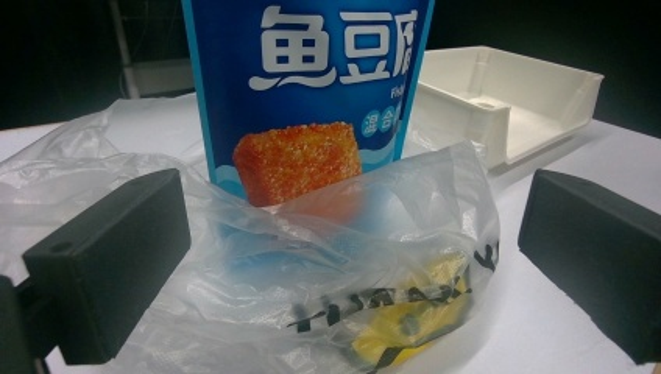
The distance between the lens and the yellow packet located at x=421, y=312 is 7.3 in.
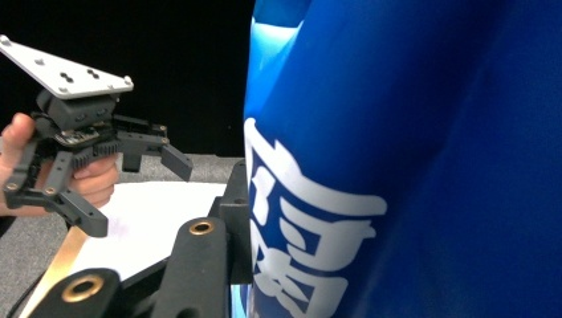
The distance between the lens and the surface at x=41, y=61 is 8.9 in.
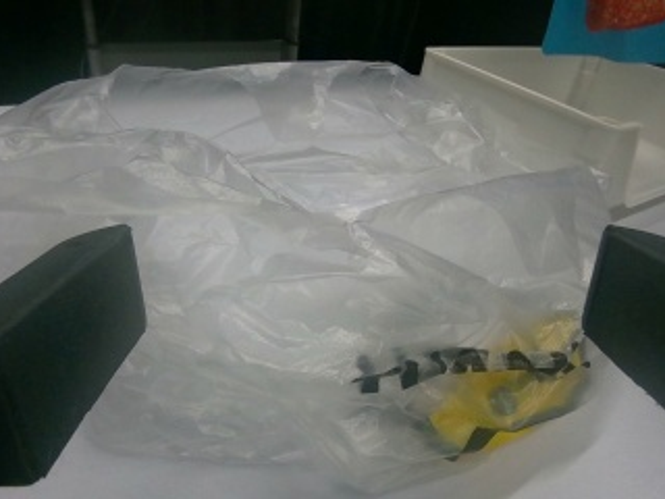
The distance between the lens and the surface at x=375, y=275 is 5.8 in.
